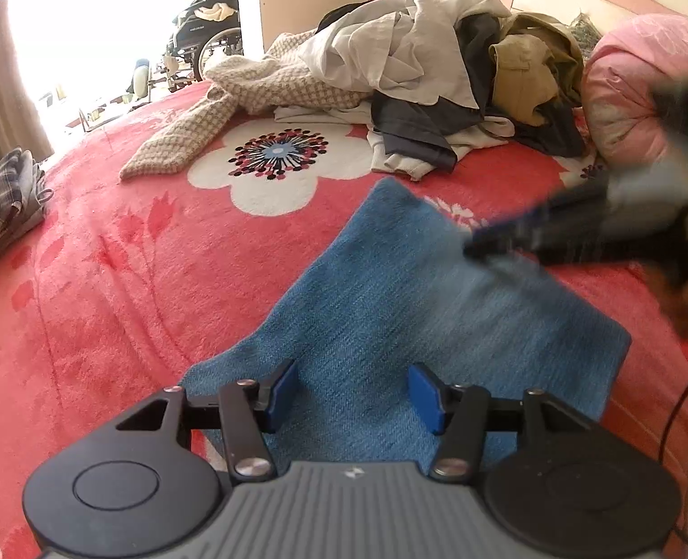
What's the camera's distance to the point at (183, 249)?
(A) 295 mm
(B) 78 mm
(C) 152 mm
A
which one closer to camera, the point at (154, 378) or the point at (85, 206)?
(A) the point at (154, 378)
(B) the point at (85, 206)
A
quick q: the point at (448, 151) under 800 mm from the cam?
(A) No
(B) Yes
B
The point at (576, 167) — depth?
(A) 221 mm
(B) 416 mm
B
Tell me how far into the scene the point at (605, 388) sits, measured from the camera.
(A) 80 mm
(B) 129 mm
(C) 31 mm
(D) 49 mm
B
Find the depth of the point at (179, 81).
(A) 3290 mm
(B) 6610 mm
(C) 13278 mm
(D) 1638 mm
D
